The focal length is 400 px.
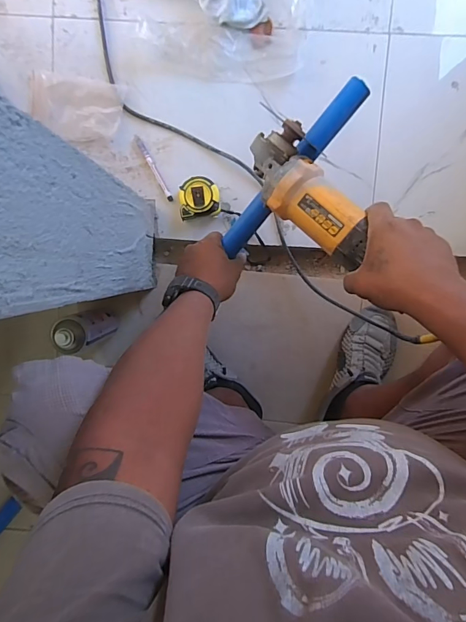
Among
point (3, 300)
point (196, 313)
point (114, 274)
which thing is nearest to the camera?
point (3, 300)

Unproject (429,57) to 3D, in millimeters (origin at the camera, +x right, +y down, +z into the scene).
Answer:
(351, -452, 707)

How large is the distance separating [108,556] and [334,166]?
694 mm

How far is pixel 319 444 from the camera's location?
1.121 ft

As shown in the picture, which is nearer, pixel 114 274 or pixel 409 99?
pixel 114 274

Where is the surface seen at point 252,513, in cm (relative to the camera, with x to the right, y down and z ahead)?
(1.4, 15.2, 29.7)

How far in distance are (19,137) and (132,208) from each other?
1.009ft

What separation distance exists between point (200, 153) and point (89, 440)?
0.579m

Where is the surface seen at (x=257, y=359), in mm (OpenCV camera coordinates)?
(50, 98, 810)

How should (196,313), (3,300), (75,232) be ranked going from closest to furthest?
(3,300) < (75,232) < (196,313)

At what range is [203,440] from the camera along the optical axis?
44.3 centimetres

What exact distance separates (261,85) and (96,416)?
2.140 ft

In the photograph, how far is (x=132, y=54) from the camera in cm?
71.2

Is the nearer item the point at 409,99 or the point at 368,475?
the point at 368,475

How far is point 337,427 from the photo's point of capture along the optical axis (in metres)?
0.375

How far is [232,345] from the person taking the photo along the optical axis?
2.630ft

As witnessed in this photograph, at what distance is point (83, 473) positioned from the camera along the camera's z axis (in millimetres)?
281

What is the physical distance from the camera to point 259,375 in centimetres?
80.9

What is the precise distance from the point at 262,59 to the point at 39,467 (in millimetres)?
717

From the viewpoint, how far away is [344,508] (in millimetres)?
290

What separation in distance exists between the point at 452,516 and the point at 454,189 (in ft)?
2.094

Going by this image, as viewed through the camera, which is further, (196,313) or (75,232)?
(196,313)

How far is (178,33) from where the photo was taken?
2.209ft
